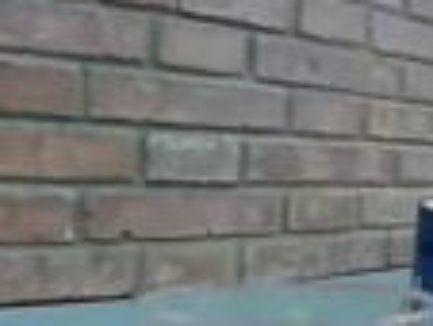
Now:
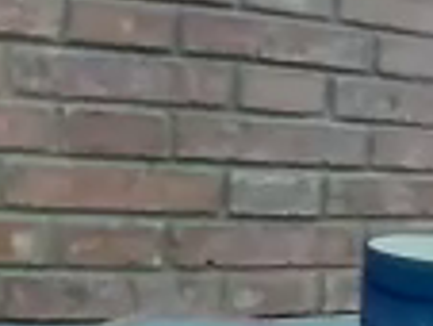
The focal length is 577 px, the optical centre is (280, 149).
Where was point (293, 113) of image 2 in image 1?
[213, 72]
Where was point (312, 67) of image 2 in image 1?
[233, 23]
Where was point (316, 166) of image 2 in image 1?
[235, 130]
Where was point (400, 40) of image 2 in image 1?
[320, 1]
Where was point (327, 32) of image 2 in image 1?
out of view
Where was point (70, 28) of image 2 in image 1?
out of view
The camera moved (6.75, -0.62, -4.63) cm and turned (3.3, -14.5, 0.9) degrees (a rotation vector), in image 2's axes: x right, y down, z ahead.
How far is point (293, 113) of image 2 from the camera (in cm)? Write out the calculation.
Match in image 1: (213, 72)
Lens distortion: small
Corrected for the turn = (213, 72) rotated by (-3.3, 14.5, -0.9) degrees = (359, 106)
Disparity in x = 359 − 293 = 66 px
Pixels from centre = 359 − 280 = 79 px
Depth = (focal length × move right − pixels from centre × move ahead) ÷ disparity = (577 × 6.75 − 79 × (-4.63)) ÷ 66 = (3894.75 − (-365.77)) ÷ 66 = 4260.52 ÷ 66 = 64.6 cm
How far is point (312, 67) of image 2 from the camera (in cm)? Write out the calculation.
Match in image 1: (233, 23)
Lens distortion: small
Corrected for the turn = (233, 23) rotated by (-3.3, 14.5, -0.9) degrees = (378, 56)
Disparity in x = 378 − 312 = 66 px
Pixels from centre = 378 − 280 = 98 px
Depth = (focal length × move right − pixels from centre × move ahead) ÷ disparity = (577 × 6.75 − 98 × (-4.63)) ÷ 66 = (3894.75 − (-453.74)) ÷ 66 = 4348.49 ÷ 66 = 65.9 cm
